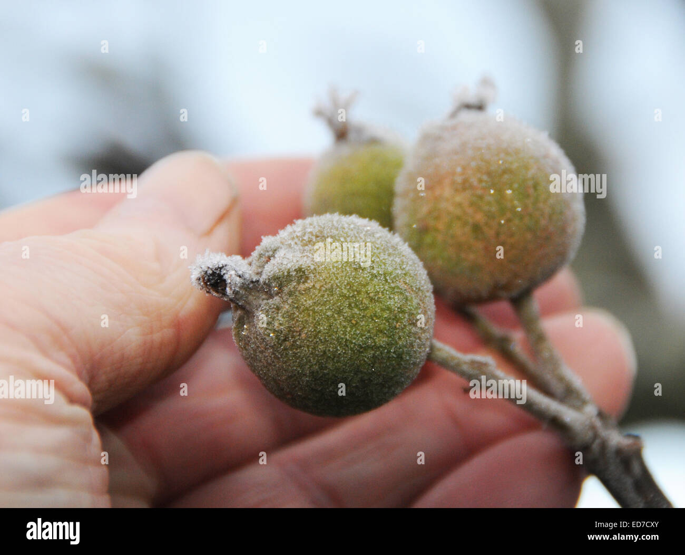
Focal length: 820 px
**Which is closest to the camera between the green fruit at (328, 313) and the fruit stem at (576, 434)? Reply in plain English.**
The nearer to the camera, of the green fruit at (328, 313) and the fruit stem at (576, 434), is the green fruit.

**need width of the green fruit at (328, 313)
Measure in inches. Reply in plain English.**
The estimated width of the green fruit at (328, 313) is 1.3 inches.

**Not the pixel distance, the real one: how far is the fruit stem at (576, 434) from the green fruit at (328, 313)? Measure in inches. Reply in plain English.**
The Euclidean distance from the fruit stem at (576, 434) to the green fruit at (328, 313) measures 2.2 inches.

